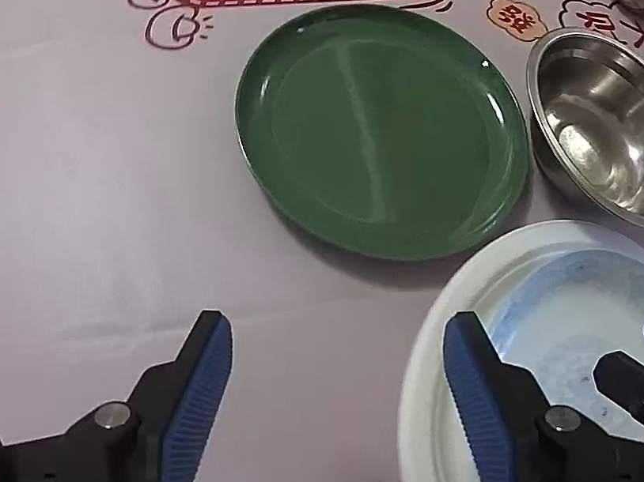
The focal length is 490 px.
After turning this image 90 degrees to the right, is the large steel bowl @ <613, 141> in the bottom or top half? Bottom
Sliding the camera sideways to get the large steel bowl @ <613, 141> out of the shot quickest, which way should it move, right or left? Left
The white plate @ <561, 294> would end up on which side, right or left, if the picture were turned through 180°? Left
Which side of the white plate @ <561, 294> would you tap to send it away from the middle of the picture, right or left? Left
